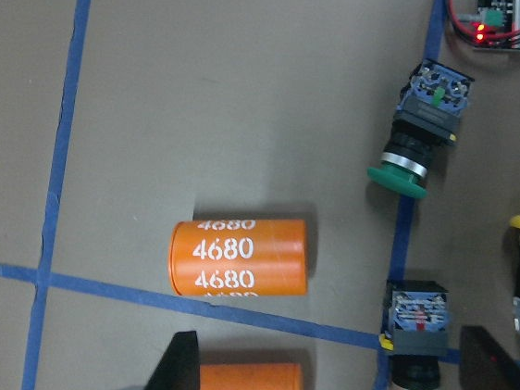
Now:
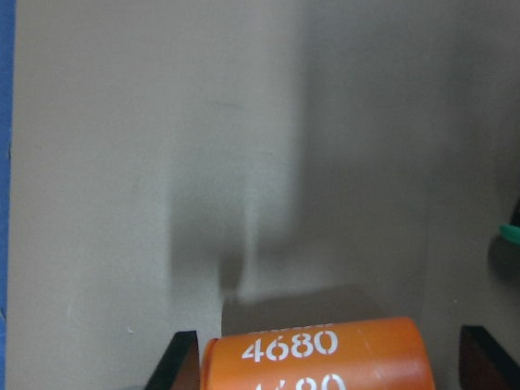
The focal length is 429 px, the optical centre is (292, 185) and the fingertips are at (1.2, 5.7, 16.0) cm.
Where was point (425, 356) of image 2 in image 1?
[305, 239]
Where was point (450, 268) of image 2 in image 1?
[340, 197]
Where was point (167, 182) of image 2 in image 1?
[168, 125]
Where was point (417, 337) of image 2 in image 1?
[304, 229]
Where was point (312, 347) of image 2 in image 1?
[239, 225]
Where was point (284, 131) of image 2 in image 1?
[243, 99]
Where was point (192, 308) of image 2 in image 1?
[175, 206]
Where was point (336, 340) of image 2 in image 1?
[254, 223]
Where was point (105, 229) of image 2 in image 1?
[127, 151]
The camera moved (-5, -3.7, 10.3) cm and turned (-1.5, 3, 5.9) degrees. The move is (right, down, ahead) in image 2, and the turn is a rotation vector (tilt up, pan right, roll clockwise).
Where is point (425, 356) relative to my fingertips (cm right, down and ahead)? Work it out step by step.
Same point in image 1: (305, 239)
Lens distortion: small
Without the rotation = (305, 239) rotated by (1.5, -3, -5.9) degrees = (287, 227)
Shift in x = 287 - 425 = -138 px
Pixels from centre = 287 - 292 = -5 px
Depth = (focal length * move right - pixels from centre * move ahead) / shift = (429 * (-5) - (-5) * 10.3) / (-138) = (-2145 - (-51.5)) / (-138) = -2093.5 / (-138) = 15.2 cm
Right of the camera = (x - centre x) * depth / focal length = (425 - 292) * 15.2 / 429 = 4.7 cm
Down from the camera = (y - centre y) * depth / focal length = (356 - 185) * 15.2 / 429 = 6.1 cm
Offset = (right, down, depth) - fingertips = (4.7, 6.1, 15.2) - (1.2, 5.7, 16.0) = (3.5, 0.4, -0.8) cm
Between the fingers? maybe
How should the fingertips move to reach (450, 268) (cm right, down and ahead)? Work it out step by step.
Same point in image 1: (340, 197)
Lens distortion: small
Without the rotation = (340, 197) rotated by (1.5, -3, -5.9) degrees = (318, 182)
Shift in x = 318 - 450 = -132 px
Pixels from centre = 318 - 292 = 26 px
Depth = (focal length * move right - pixels from centre * move ahead) / shift = (429 * (-5) - 26 * 10.3) / (-132) = (-2145 - 267.8) / (-132) = -2412.8 / (-132) = 18.3 cm
Right of the camera = (x - centre x) * depth / focal length = (450 - 292) * 18.3 / 429 = 6.7 cm
Down from the camera = (y - centre y) * depth / focal length = (268 - 185) * 18.3 / 429 = 3.5 cm
Offset = (right, down, depth) - fingertips = (6.7, 3.5, 18.3) - (1.2, 5.7, 16.0) = (5.5, -2.2, 2.3) cm
Between the fingers? no
